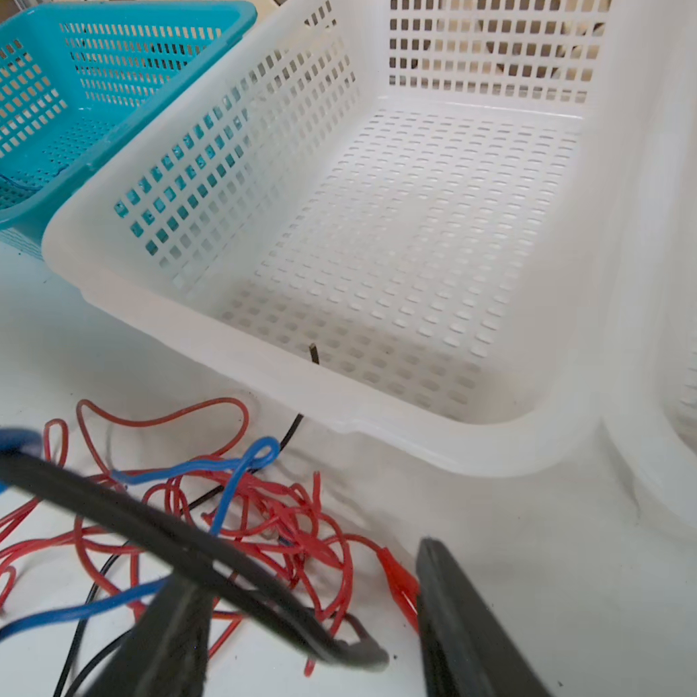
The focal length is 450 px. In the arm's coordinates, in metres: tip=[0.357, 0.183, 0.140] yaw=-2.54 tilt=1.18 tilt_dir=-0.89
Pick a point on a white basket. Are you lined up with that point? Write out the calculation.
White basket: pixel (367, 194)
Spot straight below the gripper: (366, 644)
Error right in the image ≈ 0.026 m
Error up in the image ≈ 0.268 m
Image right, in the arm's axes = (cos(yaw), sin(yaw)) = (cos(-2.54), sin(-2.54)) = (-0.824, -0.566)
Image up, in the arm's axes = (-sin(yaw), cos(yaw)) = (0.566, -0.824)
Move = error right · image right + error up · image up = 0.026 · (-0.824, -0.566) + 0.268 · (0.566, -0.824) = (0.130, -0.236) m
Target = tip + move = (0.357, 0.183) + (0.130, -0.236) = (0.487, -0.053) m
Length of the move = √(0.130² + (-0.236)²) = 0.269 m
Lined up (within 0.02 m)? 0.269 ≥ 0.02, so no
